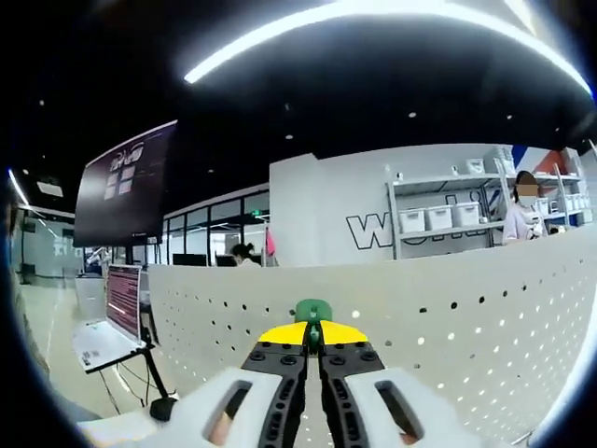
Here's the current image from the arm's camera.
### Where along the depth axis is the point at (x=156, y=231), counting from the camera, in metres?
Roughly 0.36 metres.

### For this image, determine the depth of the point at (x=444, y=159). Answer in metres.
Roughly 2.24 metres.

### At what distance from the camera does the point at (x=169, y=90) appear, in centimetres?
Roughly 130 centimetres.

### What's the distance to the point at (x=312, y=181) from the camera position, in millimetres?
Roughly 2767 millimetres.

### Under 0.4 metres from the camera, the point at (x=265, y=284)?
Yep.

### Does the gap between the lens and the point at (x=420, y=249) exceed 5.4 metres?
Nope.

